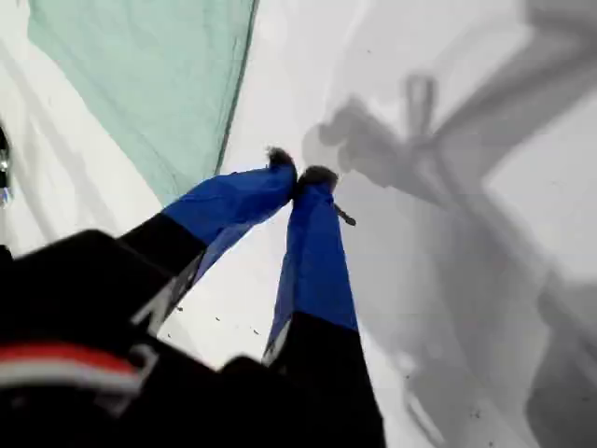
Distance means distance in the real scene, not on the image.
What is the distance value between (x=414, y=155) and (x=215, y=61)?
0.12 meters

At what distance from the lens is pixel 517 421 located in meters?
0.17

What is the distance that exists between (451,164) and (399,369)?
0.10m

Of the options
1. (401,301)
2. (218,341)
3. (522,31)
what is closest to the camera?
(522,31)

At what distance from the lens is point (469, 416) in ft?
0.62

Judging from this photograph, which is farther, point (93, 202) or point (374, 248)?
point (93, 202)

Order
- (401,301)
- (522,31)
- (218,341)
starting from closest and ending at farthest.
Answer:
(522,31)
(401,301)
(218,341)

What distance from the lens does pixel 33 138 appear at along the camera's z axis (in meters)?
0.50

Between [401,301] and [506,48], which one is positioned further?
[401,301]

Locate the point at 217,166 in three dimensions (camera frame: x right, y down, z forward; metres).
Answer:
(-0.044, -0.032, 0.257)

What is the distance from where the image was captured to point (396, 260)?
0.636 feet

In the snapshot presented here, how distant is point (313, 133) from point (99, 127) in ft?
0.75

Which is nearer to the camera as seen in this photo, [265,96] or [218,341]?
[265,96]

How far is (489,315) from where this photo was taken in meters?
0.17

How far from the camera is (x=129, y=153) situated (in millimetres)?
332

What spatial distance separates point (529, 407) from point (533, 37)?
0.420ft

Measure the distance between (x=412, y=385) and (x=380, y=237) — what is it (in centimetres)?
6.9

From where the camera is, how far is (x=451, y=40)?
0.15 m

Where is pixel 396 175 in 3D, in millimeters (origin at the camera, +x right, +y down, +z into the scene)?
(40, -19, 181)

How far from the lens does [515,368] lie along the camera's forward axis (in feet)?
0.56

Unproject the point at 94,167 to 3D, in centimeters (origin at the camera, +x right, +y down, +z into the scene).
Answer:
(-17.1, -4.8, 39.2)

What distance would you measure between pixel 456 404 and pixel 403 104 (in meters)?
0.12

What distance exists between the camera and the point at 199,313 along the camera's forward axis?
32.6 centimetres
